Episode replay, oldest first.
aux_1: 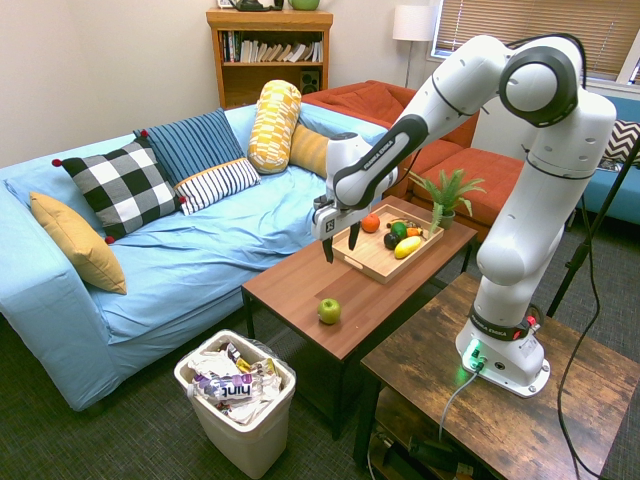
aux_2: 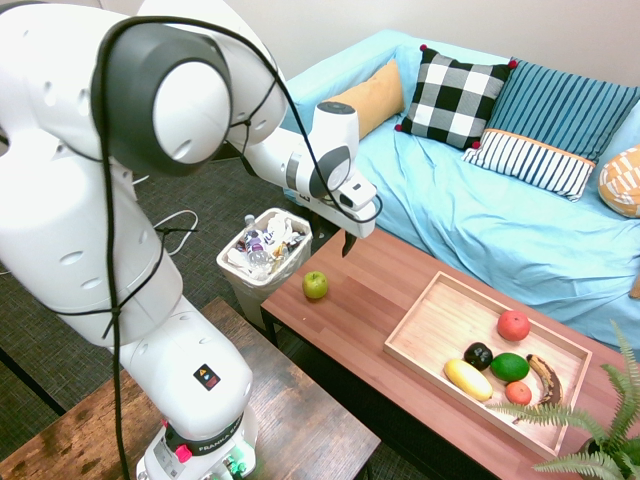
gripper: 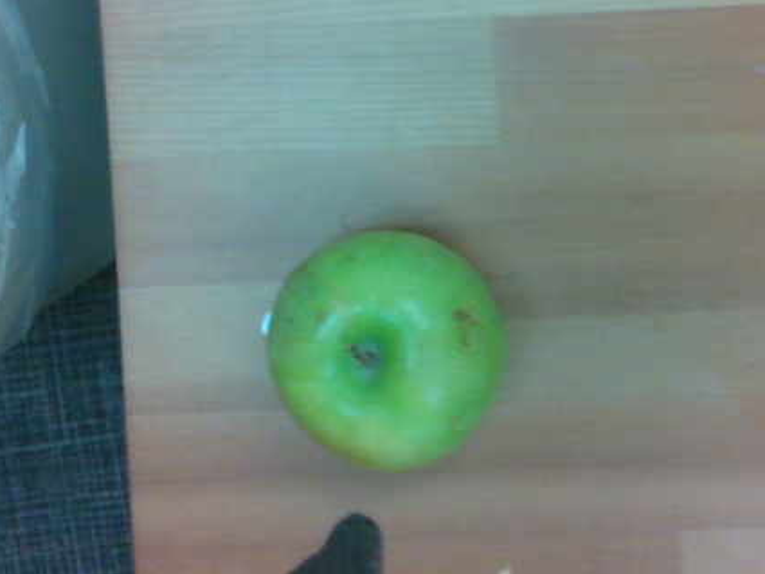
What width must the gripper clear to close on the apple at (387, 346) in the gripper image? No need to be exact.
Roughly 7 centimetres
